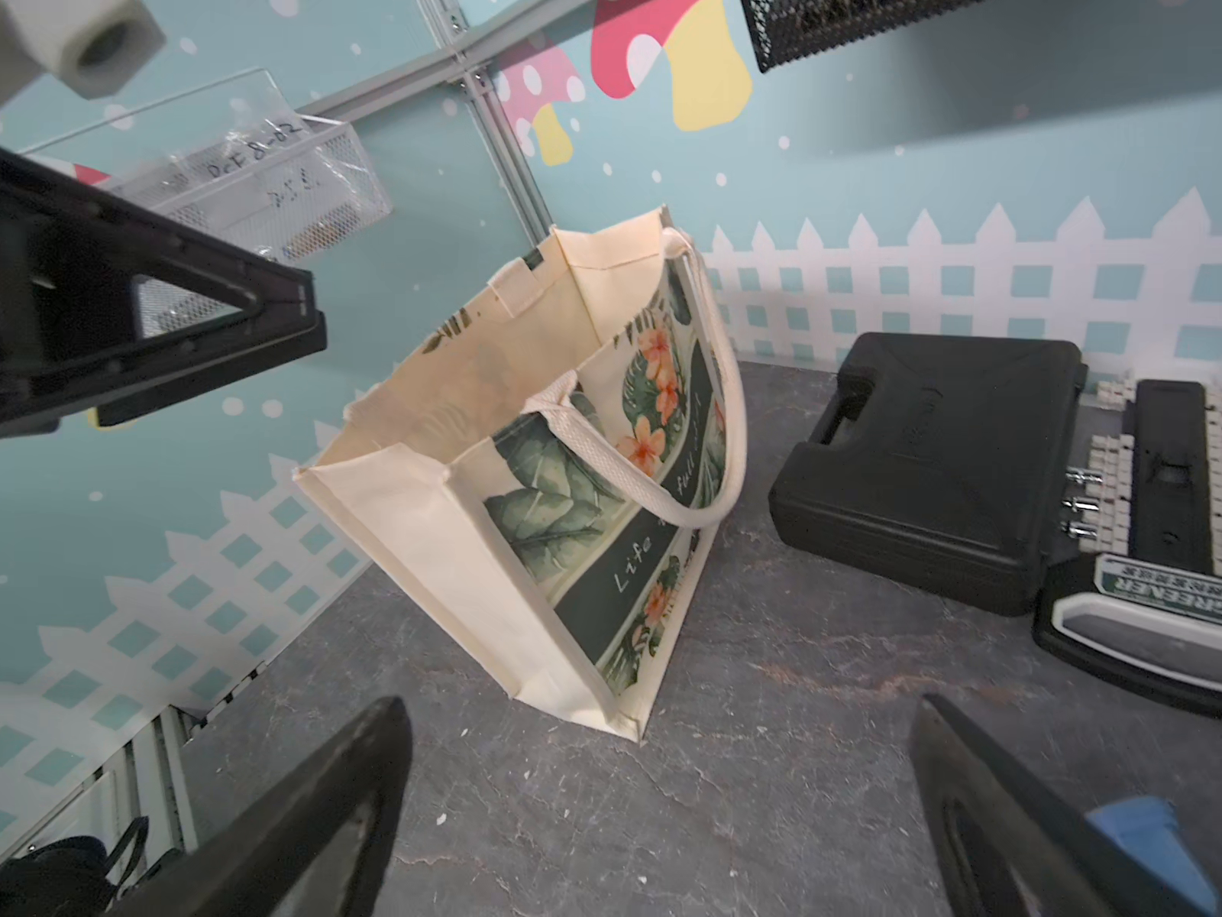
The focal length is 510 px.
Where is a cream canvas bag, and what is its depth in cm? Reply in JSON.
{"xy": [534, 475], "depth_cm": 28.1}
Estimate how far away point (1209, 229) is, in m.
0.378
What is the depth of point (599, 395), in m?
0.290
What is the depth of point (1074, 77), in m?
0.372
